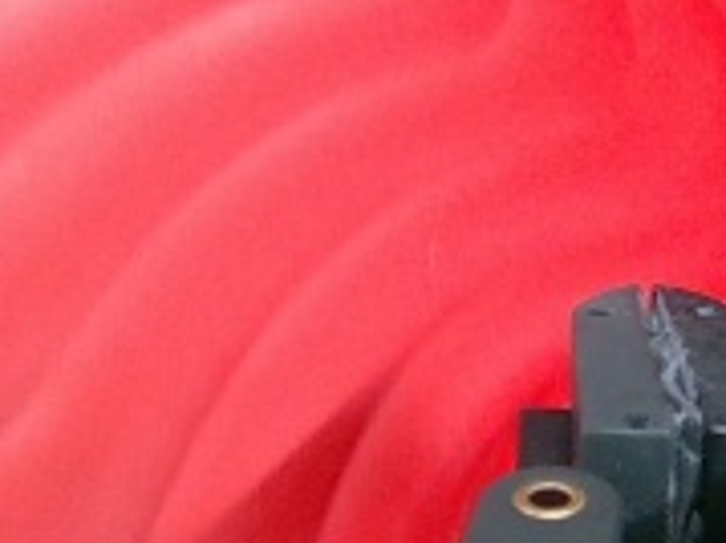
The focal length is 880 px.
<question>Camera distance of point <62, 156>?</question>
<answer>Its depth is about 12.5 centimetres.</answer>
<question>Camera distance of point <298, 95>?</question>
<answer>Its depth is about 14.0 centimetres.</answer>
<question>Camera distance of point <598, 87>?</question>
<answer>Its depth is about 16.4 centimetres.</answer>
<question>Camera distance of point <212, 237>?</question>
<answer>Its depth is about 12.7 centimetres.</answer>
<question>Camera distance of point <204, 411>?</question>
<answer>Its depth is about 11.9 centimetres.</answer>
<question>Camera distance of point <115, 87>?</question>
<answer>Its depth is about 13.1 centimetres.</answer>
